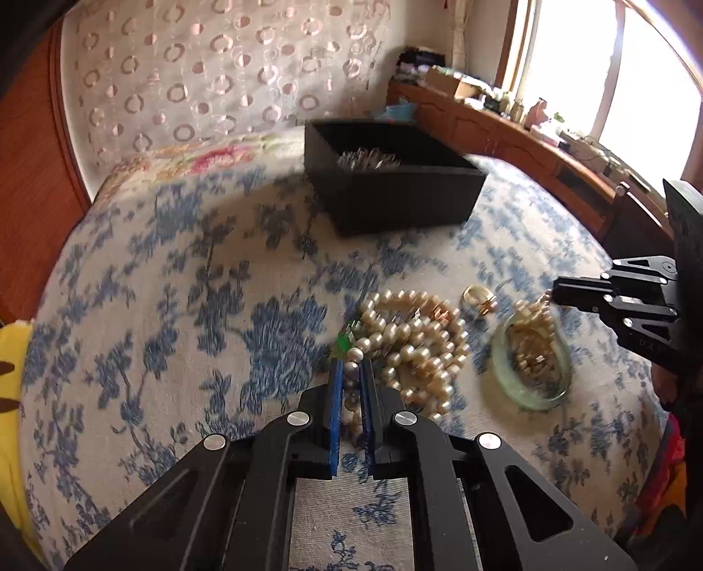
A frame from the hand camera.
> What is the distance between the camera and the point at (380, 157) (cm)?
24.6
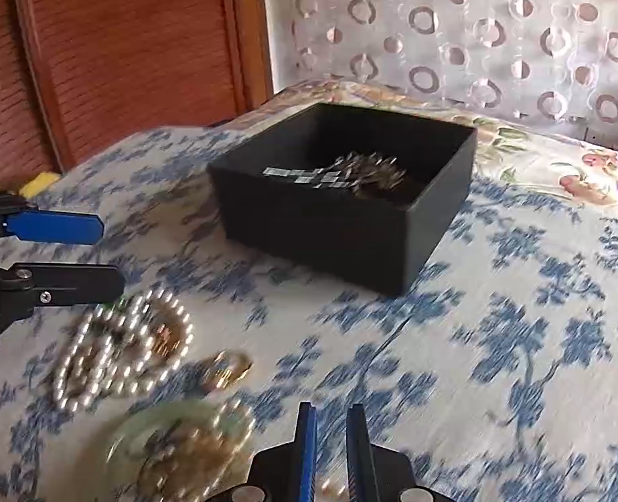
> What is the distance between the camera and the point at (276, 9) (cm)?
208.7
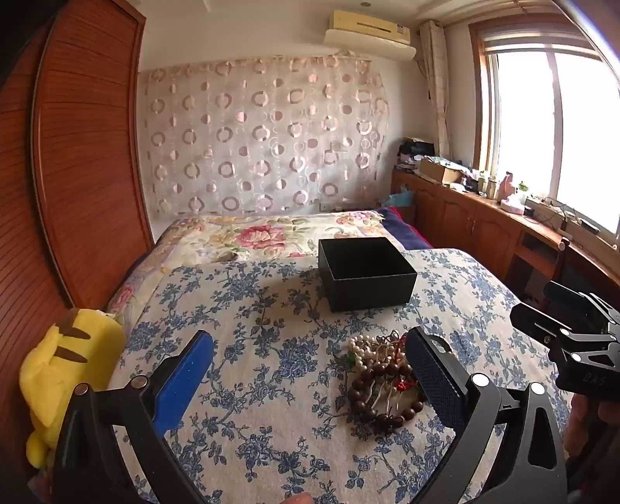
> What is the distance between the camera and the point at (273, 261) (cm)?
46.1
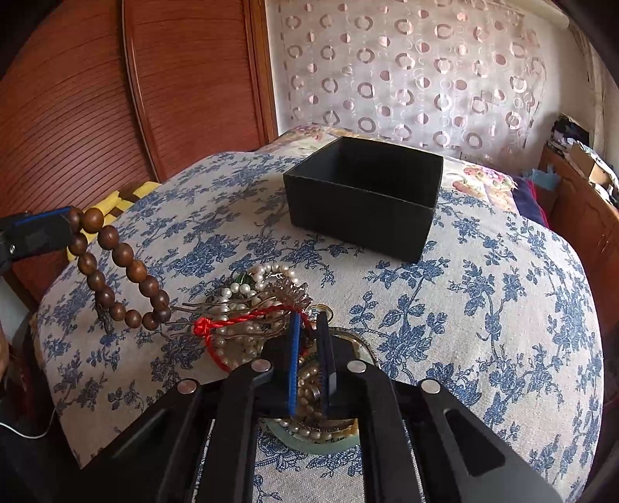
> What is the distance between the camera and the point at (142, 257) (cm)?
22.4
